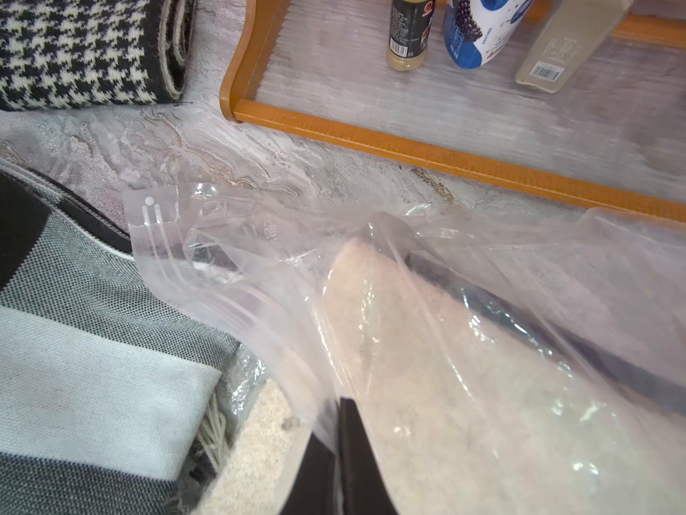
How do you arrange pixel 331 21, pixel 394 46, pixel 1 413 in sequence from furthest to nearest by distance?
pixel 331 21 → pixel 394 46 → pixel 1 413

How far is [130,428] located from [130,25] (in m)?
0.36

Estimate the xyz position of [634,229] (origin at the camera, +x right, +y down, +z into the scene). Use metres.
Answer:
(0.254, -0.023, 0.261)

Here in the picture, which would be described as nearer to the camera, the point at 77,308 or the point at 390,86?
the point at 77,308

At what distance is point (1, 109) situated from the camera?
30.5 cm

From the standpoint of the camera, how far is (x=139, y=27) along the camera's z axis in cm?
28.6

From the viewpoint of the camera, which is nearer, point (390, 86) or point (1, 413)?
point (1, 413)

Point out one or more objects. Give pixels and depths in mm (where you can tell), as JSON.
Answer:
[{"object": "fringe", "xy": [213, 428], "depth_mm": 235}, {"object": "zip strip", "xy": [154, 249]}]

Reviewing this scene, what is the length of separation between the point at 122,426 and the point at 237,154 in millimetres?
245

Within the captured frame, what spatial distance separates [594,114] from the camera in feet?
0.94

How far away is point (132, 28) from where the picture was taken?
286mm

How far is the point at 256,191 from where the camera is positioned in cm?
29.0

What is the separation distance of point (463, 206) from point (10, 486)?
1.282ft

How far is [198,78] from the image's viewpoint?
0.33m

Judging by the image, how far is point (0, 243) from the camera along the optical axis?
0.683 ft

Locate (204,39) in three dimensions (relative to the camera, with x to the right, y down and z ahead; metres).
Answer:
(-0.168, -0.245, 0.339)

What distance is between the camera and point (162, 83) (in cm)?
29.2

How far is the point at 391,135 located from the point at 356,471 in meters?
0.26
